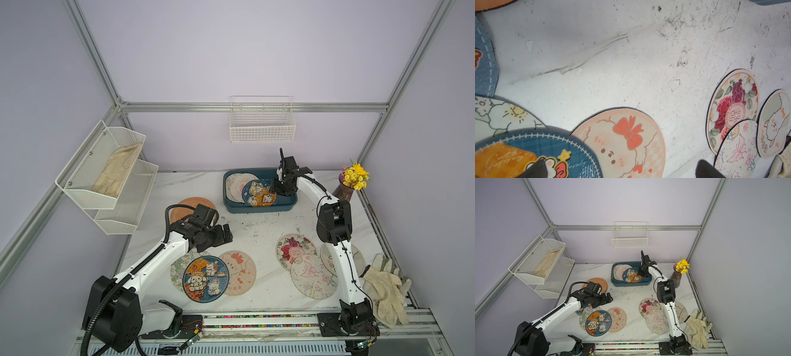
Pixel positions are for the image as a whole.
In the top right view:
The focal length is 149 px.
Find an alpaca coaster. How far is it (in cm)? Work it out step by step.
Position in the image: (773, 123)
Edge pixels: (766, 158), (780, 89)
Apparent size = sqrt((780 - 766)**2 + (158 - 89)**2) = 70 px
Real size ~ 17.9 cm
Distance = focal length * real size / apparent size = 149 * 17.9 / 70 = 38.1 cm
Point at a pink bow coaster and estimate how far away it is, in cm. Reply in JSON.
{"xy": [621, 155], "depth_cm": 21.7}
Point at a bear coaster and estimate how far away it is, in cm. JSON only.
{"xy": [495, 159], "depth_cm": 15.2}
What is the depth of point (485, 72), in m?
0.139
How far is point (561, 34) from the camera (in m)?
0.163
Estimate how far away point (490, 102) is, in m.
0.144
